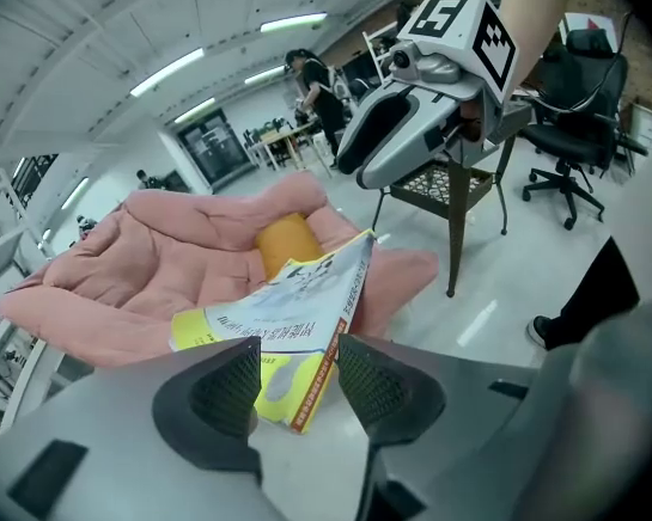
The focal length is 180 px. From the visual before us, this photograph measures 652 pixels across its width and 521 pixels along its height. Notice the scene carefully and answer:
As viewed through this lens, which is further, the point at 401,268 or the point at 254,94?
the point at 254,94

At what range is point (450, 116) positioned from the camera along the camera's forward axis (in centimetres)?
9.9

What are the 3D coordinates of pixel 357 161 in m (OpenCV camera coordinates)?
(0.033, -0.097, 0.164)

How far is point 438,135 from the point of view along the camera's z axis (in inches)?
4.32

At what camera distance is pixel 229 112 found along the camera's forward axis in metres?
3.855

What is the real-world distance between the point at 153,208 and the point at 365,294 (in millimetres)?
724

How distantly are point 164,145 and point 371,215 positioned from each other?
16.308 feet

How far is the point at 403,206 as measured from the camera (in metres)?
1.292

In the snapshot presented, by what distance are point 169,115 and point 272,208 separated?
5896 millimetres

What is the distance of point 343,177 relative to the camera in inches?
83.95

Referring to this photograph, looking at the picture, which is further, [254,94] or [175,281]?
[254,94]

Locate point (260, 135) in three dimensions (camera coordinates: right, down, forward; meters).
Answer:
(-1.403, -2.767, 3.288)

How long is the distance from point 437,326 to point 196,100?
653.9 cm

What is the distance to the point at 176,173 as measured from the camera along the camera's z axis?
10.666 ft

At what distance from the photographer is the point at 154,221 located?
17.79 inches

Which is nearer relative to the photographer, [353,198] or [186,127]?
[353,198]

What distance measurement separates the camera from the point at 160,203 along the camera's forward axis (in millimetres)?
471

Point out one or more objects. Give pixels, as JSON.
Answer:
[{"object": "book", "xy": [292, 307]}]
